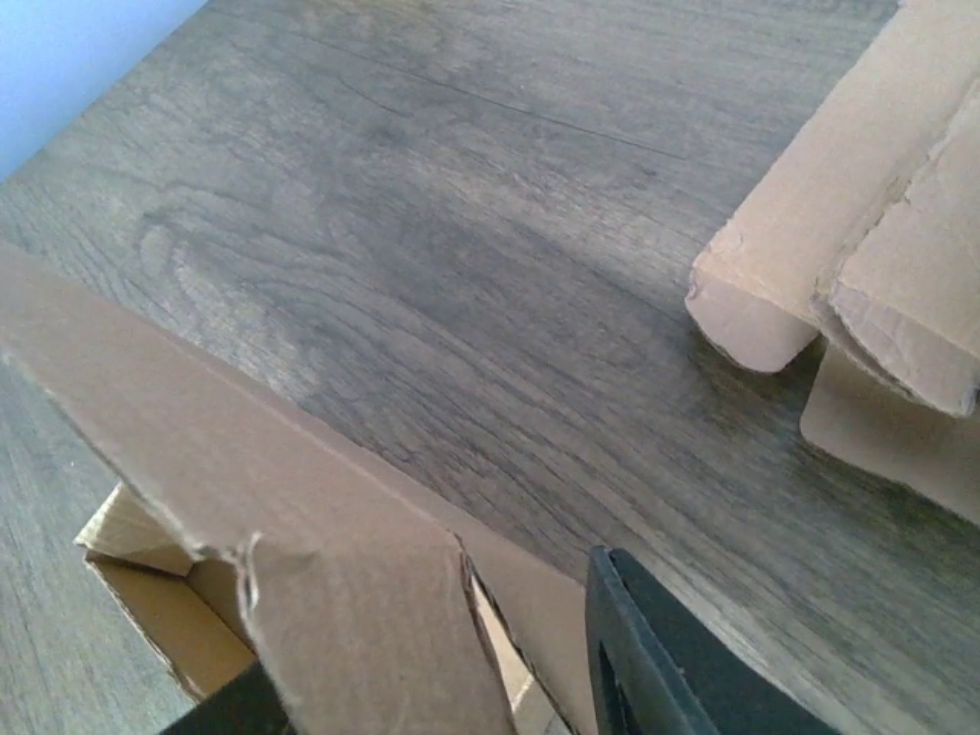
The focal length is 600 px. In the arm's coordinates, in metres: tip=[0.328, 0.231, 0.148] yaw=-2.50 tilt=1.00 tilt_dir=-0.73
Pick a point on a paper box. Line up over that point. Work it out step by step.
Paper box: at (359, 567)
Spot straight below the gripper: (496, 583)
Error right in the image ~ -0.003 m
Error up in the image ~ -0.005 m, after correcting for the viewing angle (in raw pixels, the point is above the landing spot)
Image right, in the arm's axes = (cos(yaw), sin(yaw)) = (cos(-2.50), sin(-2.50)) = (-0.801, -0.598)
Image up, in the arm's axes = (-sin(yaw), cos(yaw)) = (0.598, -0.801)
Move = error right * image right + error up * image up = -0.003 * (-0.801, -0.598) + (-0.005) * (0.598, -0.801) = (-0.001, 0.006) m
New position = tip + move = (0.328, 0.231) + (-0.001, 0.006) = (0.327, 0.237) m
Distance to move = sqrt((-0.001)**2 + 0.006**2) = 0.006 m
Already lined up (within 0.02 m)? 0.006 < 0.02, so yes
